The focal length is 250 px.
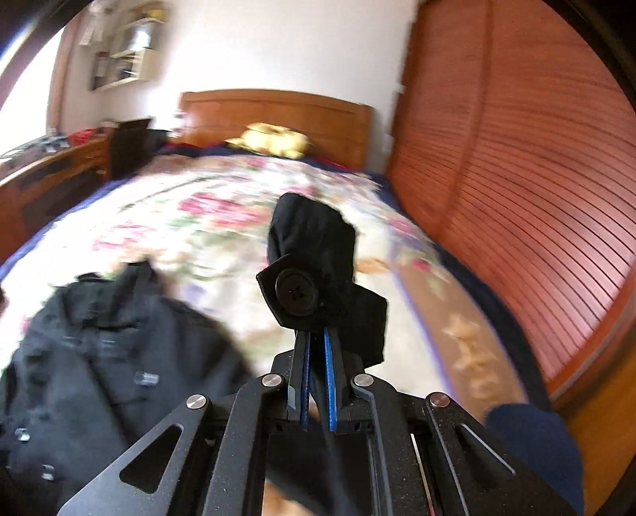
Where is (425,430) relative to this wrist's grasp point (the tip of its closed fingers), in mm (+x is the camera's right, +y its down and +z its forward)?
(34, 15, -69)

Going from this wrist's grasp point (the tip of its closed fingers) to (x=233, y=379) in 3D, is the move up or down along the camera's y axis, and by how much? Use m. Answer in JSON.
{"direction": "down", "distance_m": 0.110}

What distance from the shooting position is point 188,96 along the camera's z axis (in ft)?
4.137

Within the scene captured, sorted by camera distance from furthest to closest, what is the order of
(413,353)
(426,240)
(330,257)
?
1. (426,240)
2. (413,353)
3. (330,257)

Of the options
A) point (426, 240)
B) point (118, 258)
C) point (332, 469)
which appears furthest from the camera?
point (426, 240)

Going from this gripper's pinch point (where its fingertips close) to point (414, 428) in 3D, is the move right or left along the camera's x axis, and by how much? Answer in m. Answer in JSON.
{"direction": "right", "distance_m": 0.031}

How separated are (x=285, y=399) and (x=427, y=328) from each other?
426 millimetres

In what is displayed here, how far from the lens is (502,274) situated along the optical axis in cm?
54.8

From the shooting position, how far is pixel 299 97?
137.6 centimetres

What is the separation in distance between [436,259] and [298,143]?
3.768 feet

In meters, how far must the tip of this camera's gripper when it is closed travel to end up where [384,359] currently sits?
0.302

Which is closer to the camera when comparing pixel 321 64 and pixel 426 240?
pixel 426 240

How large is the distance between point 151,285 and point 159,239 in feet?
0.789

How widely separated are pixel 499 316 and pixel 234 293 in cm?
57.7

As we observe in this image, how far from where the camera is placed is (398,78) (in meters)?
1.346

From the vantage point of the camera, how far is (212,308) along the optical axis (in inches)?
16.40

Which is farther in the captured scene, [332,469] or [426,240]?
[426,240]

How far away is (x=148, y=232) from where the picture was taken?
58.7 cm

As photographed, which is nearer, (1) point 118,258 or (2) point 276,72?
(1) point 118,258

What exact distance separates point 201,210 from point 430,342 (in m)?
0.784

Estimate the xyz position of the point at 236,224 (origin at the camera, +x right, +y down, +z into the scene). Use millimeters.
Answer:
(-240, -140, 708)

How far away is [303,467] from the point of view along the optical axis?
0.212 metres

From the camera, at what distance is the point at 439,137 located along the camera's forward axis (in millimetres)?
879

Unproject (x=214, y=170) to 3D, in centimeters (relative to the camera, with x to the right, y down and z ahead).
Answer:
(-54.3, -54.0, 115.8)

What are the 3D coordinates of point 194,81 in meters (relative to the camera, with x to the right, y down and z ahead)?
(-0.908, -1.424, 1.252)

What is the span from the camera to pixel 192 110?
1.319 metres

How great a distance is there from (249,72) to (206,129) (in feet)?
1.757
